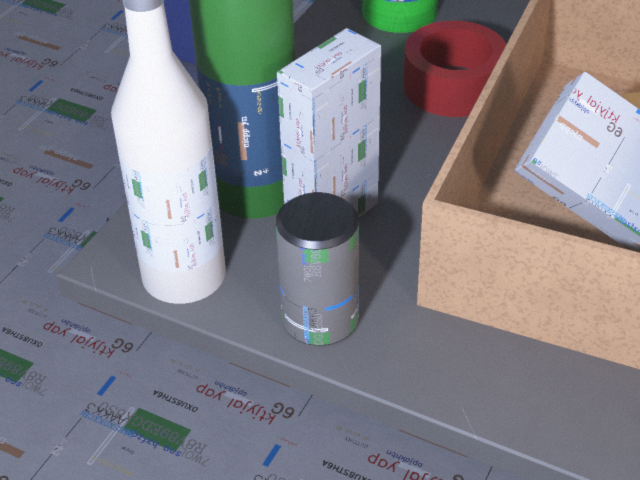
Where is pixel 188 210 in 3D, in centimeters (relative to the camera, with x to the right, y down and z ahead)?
(-10.8, -2.4, 92.7)

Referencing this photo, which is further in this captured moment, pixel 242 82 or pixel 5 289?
pixel 5 289

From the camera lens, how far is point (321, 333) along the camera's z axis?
3.096ft

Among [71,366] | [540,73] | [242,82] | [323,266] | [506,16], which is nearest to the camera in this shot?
[323,266]

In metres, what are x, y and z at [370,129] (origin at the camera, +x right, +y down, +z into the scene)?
(0.045, -0.099, 1.013)

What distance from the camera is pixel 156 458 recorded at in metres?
1.667

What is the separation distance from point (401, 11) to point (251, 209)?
34.8cm

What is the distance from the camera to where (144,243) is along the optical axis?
3.146ft

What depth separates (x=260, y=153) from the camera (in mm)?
1022

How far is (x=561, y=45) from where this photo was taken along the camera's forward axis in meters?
1.223

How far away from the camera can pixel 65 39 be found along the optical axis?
8.088 feet

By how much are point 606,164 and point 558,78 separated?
1.028 ft

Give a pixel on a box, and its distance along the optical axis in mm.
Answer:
(332, 120), 961 mm

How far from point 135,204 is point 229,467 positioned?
0.808m

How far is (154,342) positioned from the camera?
6.005 ft

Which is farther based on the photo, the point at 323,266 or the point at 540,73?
the point at 540,73

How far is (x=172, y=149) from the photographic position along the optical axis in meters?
0.880

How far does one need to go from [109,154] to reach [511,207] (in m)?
1.256
